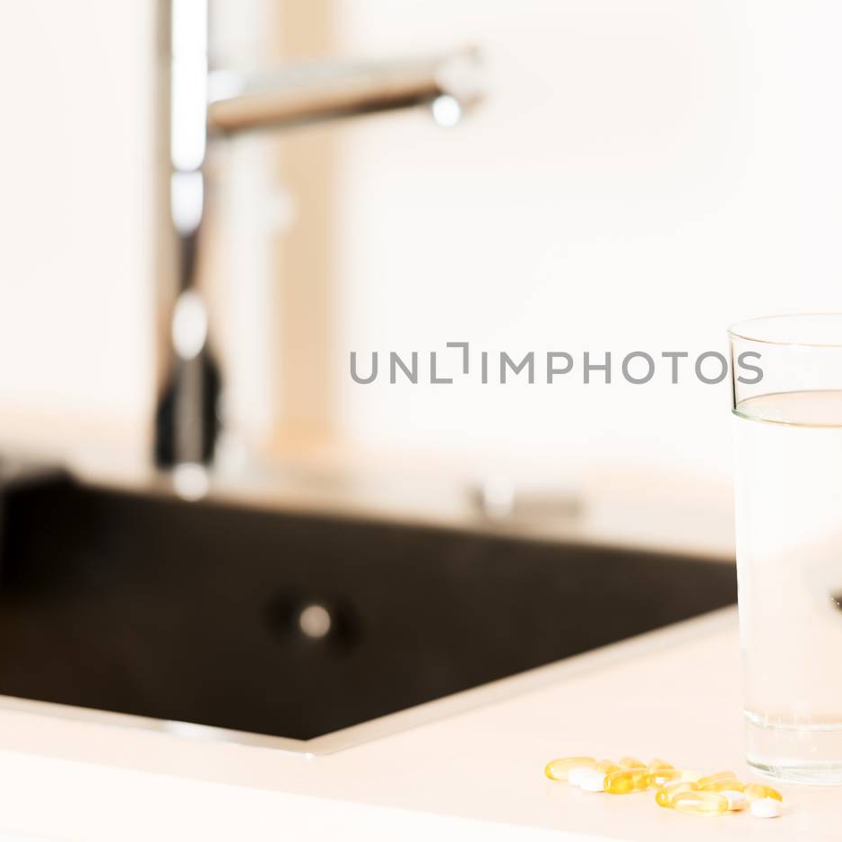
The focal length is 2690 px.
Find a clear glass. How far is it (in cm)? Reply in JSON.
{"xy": [837, 537], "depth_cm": 85.7}
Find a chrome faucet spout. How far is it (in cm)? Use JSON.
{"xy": [344, 91], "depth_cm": 123.4}
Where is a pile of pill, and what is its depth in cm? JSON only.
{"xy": [670, 785], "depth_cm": 85.5}
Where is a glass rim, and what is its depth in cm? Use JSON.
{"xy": [835, 313], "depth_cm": 94.8}
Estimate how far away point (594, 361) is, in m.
1.33
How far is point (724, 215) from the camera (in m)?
1.27
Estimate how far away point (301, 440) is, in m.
1.40
